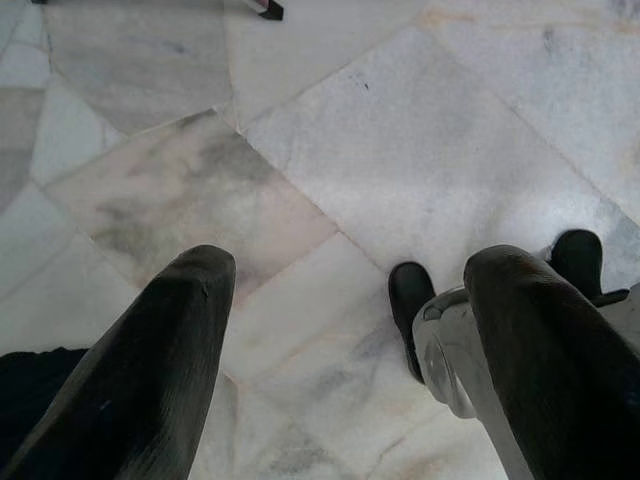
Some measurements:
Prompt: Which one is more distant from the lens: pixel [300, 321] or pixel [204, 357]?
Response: Pixel [300, 321].

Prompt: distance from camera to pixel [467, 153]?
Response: 63.5 centimetres.

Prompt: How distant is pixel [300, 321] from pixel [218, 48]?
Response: 46.1 centimetres.

